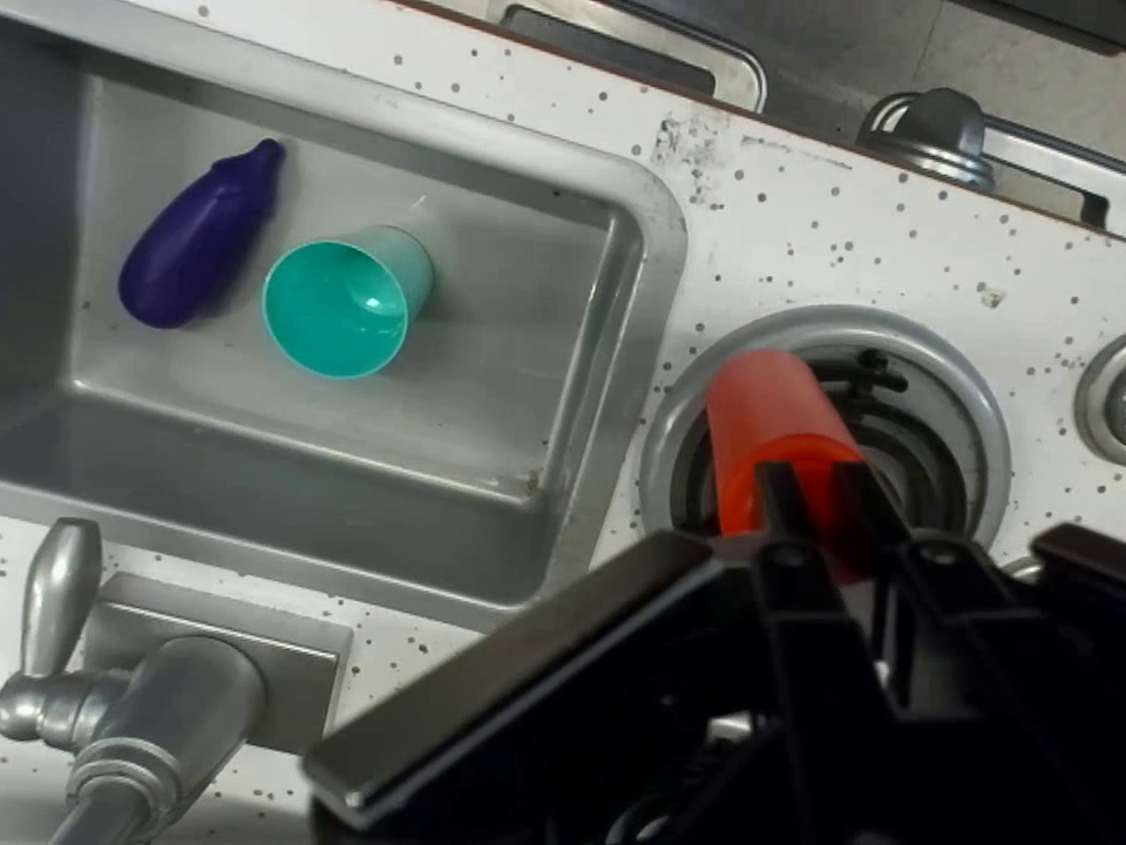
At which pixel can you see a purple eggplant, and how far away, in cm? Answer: (198, 248), 33.5cm
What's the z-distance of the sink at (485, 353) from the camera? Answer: 36.6cm
